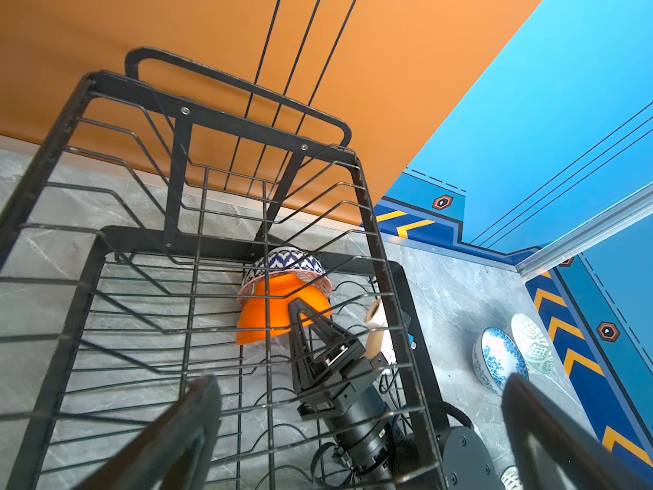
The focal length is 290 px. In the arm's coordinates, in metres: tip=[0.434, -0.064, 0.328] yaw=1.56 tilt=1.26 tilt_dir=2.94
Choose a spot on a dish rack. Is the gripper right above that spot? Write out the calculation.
Dish rack: at (98, 311)
Spot straight below the gripper: (201, 476)
Error right in the picture ≈ -0.149 m
Error up in the picture ≈ 0.126 m
Picture right, in the arm's axes = (cos(yaw), sin(yaw)) = (cos(1.56), sin(1.56)) = (0.011, 1.000)
Picture up, in the arm's axes = (-sin(yaw), cos(yaw)) = (-1.000, 0.011)
Move = error right × picture right + error up × picture up = -0.149 × (0.011, 1.000) + 0.126 × (-1.000, 0.011) = (-0.128, -0.148) m
New position = tip + move = (0.434, -0.064) + (-0.128, -0.148) = (0.306, -0.212) m
Length of the move = √((-0.128)² + (-0.148)²) = 0.196 m
Lined up (within 0.02 m)? 0.196 ≥ 0.02, so no
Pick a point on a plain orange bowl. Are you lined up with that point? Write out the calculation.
Plain orange bowl: at (286, 284)
Spot straight below the gripper: (201, 476)
Error right in the picture ≈ 0.019 m
Error up in the picture ≈ 0.152 m
Picture right, in the arm's axes = (cos(yaw), sin(yaw)) = (cos(1.56), sin(1.56)) = (0.011, 1.000)
Picture up, in the arm's axes = (-sin(yaw), cos(yaw)) = (-1.000, 0.011)
Move = error right × picture right + error up × picture up = 0.019 × (0.011, 1.000) + 0.152 × (-1.000, 0.011) = (-0.152, 0.021) m
New position = tip + move = (0.434, -0.064) + (-0.152, 0.021) = (0.282, -0.043) m
Length of the move = √((-0.152)² + 0.021²) = 0.153 m
Lined up (within 0.02 m)? 0.153 ≥ 0.02, so no
